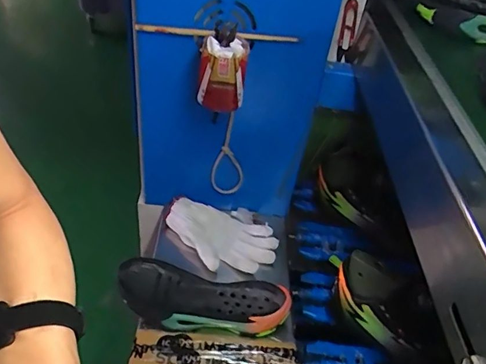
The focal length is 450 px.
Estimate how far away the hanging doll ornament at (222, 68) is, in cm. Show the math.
Opposite edges: (228, 26), (215, 112)
Real span ≈ 12.7 cm
Span in the image = √((228 - 215)² + (112 - 26)²) = 87 px
Depth = focal length × real span / span in the image = 450 × 12.7 / 87 = 65.7 cm
